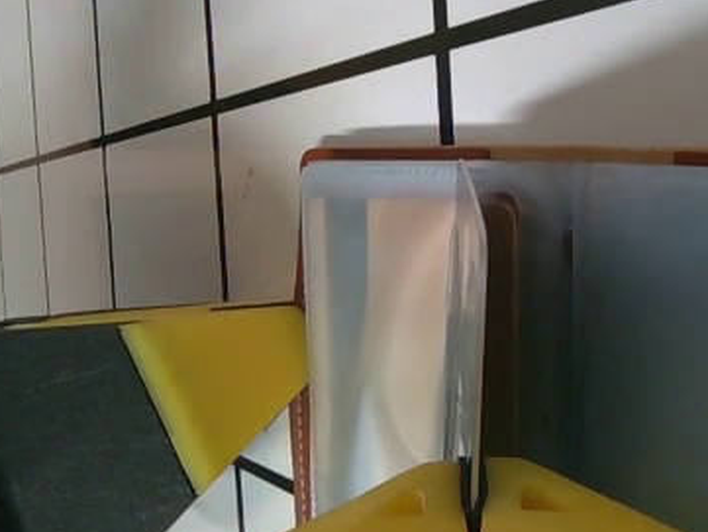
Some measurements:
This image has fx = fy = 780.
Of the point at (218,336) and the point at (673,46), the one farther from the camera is the point at (218,336).
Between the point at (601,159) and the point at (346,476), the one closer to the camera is the point at (601,159).
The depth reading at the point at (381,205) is 13.9 centimetres.
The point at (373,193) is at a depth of 14.1 centimetres.
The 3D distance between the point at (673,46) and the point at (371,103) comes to 7.2 centimetres.
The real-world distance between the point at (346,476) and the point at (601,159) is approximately 8.2 centimetres.
